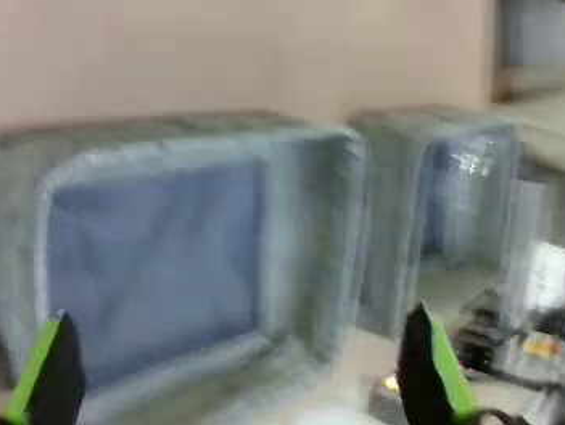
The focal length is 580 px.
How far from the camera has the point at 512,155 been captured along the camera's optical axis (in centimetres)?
73.5

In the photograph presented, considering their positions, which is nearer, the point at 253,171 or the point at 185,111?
the point at 185,111

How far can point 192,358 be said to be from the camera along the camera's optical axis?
0.469 metres

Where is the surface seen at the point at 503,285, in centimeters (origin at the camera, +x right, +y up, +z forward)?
(71.6, -24.0, 179.4)

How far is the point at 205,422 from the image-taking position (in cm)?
41.3

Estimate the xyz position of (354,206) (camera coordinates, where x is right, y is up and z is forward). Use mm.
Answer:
(60, 4, 478)

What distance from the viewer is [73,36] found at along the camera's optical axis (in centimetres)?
34.4

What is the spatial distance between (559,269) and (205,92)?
1.586 m

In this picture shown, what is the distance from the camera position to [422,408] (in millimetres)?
122

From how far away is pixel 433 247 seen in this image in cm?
75.9

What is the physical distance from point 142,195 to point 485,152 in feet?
1.684

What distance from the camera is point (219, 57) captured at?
441 millimetres

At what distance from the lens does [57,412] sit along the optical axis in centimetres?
11.3

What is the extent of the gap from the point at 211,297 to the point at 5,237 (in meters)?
0.221

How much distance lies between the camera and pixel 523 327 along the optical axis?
173.6cm

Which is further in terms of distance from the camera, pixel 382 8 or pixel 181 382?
pixel 382 8

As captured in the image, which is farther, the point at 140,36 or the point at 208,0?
the point at 208,0

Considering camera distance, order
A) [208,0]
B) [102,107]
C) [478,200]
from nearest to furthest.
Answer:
[102,107]
[208,0]
[478,200]

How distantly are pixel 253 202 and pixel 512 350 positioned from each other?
160.4cm

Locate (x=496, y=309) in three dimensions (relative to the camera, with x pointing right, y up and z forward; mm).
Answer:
(713, -324, 1835)

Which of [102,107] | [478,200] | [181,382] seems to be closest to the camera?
[102,107]

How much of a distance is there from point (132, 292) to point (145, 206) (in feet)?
0.208

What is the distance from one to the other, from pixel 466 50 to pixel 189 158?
511 mm
